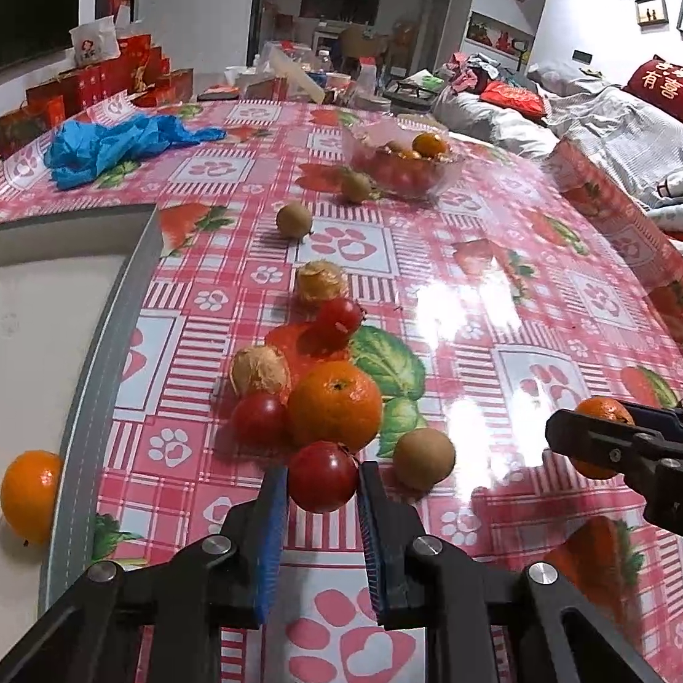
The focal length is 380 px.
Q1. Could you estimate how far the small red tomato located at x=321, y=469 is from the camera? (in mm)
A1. 115 millimeters

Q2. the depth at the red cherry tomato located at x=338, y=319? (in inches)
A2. 7.4 inches

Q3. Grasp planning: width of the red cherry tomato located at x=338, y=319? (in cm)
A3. 2.1 centimeters

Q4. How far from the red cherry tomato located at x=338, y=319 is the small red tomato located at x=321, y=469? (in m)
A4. 0.094 meters

